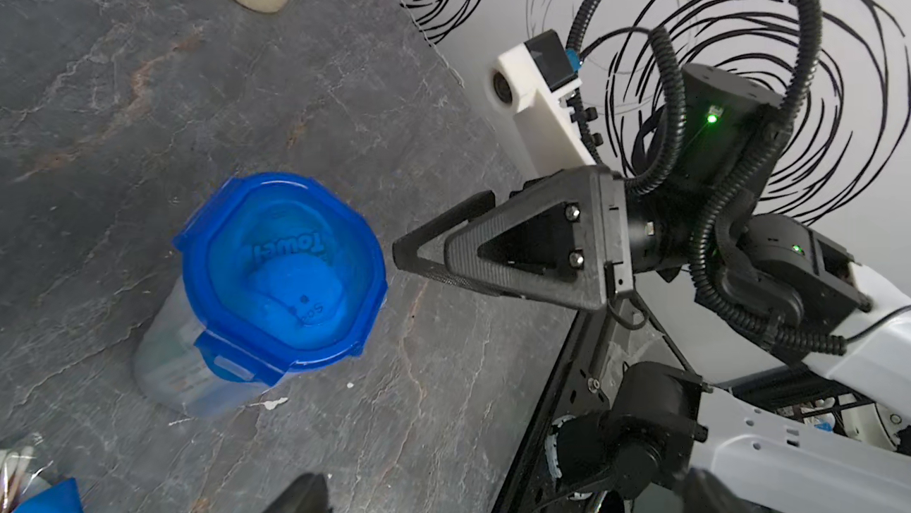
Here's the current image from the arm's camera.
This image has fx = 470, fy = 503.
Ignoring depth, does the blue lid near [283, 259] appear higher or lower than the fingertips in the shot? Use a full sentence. In the shot, the blue lid near [283, 259] appears higher than the fingertips.
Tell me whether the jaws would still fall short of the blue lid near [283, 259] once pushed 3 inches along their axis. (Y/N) Y.
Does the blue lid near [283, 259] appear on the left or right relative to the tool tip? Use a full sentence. In this image, the blue lid near [283, 259] sits on the gripper's left.
